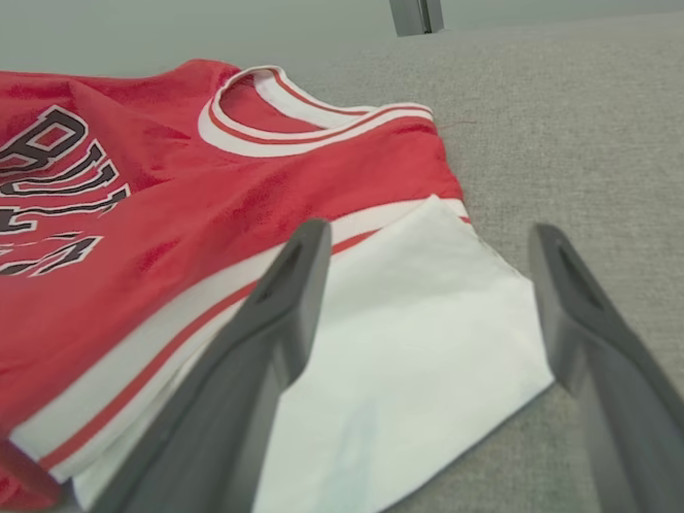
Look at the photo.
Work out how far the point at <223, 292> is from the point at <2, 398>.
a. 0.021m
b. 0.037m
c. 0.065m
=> c. 0.065m
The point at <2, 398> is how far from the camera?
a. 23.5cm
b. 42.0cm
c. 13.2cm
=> c. 13.2cm
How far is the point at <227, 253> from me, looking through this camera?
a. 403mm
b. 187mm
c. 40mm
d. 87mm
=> b. 187mm
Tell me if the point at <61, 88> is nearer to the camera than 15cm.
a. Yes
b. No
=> b. No
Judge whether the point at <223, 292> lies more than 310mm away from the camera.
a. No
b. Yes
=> a. No
